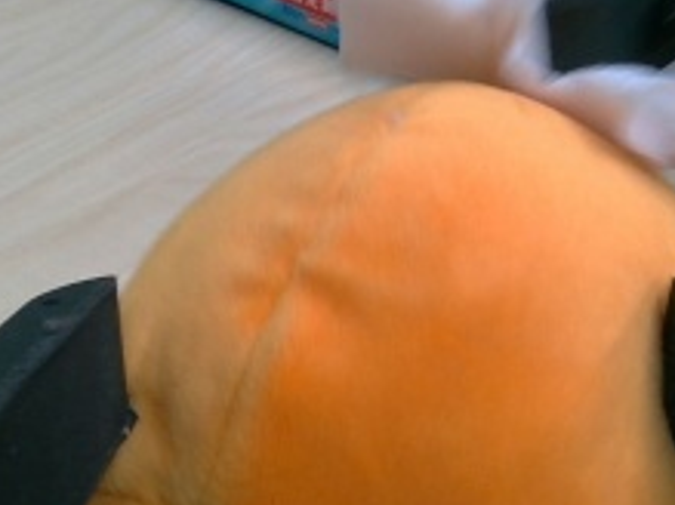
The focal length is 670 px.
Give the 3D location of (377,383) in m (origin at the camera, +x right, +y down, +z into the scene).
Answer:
(0.005, 0.017, 0.088)

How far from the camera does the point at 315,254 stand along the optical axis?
0.093m

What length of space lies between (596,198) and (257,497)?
0.208 feet

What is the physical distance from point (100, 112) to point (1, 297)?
10.8cm

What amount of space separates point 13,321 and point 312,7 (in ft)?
0.950

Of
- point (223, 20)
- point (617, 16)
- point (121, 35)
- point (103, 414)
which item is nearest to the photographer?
point (103, 414)

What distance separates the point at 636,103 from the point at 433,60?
37 millimetres

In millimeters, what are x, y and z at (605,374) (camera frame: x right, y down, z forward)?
(36, 16, 90)

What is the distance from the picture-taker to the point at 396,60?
0.430ft

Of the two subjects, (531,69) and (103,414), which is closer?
(103,414)

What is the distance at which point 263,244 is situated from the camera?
3.84 inches

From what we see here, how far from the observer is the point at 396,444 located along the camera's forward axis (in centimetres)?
8.6

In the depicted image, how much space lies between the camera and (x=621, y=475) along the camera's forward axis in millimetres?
87

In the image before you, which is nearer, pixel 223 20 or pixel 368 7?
pixel 368 7

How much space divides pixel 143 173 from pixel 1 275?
0.068 metres

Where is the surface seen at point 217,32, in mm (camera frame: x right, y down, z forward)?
(-62, -114, 348)

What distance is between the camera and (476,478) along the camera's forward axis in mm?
85

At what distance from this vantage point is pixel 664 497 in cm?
8.8

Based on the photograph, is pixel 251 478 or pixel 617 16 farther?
pixel 617 16

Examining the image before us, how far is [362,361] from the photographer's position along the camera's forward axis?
0.089 metres

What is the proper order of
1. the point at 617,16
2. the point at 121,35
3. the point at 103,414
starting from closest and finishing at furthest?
the point at 103,414 < the point at 617,16 < the point at 121,35

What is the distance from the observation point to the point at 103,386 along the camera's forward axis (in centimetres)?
8.5

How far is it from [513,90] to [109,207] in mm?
162
